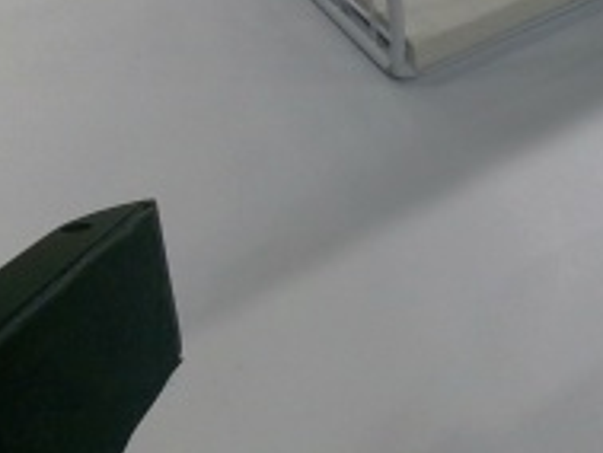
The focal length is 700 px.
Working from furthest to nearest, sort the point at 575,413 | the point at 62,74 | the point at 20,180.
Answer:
the point at 62,74
the point at 20,180
the point at 575,413

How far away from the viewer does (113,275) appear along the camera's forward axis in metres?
0.09

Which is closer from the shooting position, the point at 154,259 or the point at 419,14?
the point at 154,259

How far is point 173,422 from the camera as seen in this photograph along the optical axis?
163 millimetres

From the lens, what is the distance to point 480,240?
177 mm

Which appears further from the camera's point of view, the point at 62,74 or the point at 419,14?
the point at 62,74

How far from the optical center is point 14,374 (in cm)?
7.3

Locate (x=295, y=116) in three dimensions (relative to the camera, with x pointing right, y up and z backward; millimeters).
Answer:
(-1, 34, -220)

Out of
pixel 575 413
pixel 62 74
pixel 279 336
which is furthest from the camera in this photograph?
pixel 62 74

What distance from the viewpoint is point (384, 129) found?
0.686ft

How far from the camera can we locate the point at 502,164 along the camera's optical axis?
0.19 meters

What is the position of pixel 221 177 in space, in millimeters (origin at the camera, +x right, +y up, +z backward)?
(-22, 14, -210)

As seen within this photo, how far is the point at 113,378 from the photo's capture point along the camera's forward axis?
0.291ft

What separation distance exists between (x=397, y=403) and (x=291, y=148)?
8.9 cm

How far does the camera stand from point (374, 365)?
0.16m

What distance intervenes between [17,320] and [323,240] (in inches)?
4.62

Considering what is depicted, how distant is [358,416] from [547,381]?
43mm

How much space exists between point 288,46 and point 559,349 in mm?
142

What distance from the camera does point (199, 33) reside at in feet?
0.84

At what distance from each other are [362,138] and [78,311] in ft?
0.45

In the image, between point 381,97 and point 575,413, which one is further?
point 381,97

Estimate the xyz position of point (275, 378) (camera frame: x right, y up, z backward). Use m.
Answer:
(-0.005, -0.035, -0.164)

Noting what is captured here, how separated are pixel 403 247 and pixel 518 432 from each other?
58 mm
